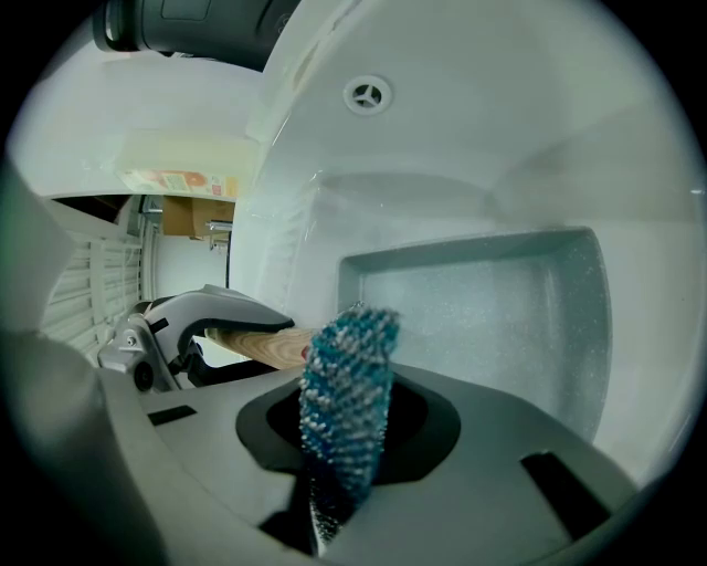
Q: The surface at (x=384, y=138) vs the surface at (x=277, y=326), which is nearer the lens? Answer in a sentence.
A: Comparing the surface at (x=384, y=138) with the surface at (x=277, y=326), the nearer to the camera is the surface at (x=384, y=138).
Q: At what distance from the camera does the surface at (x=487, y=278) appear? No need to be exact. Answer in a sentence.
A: The surface at (x=487, y=278) lies at roughly 11 cm from the camera.
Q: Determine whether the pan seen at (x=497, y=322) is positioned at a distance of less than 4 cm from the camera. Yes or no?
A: No
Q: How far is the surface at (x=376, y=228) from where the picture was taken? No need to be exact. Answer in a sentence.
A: The surface at (x=376, y=228) is at a depth of 18 cm.
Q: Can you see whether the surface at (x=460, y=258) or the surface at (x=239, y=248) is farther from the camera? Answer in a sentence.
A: Out of the surface at (x=460, y=258) and the surface at (x=239, y=248), the one further from the camera is the surface at (x=239, y=248).
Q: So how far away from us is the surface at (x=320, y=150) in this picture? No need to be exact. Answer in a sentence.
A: The surface at (x=320, y=150) is at a depth of 12 cm.
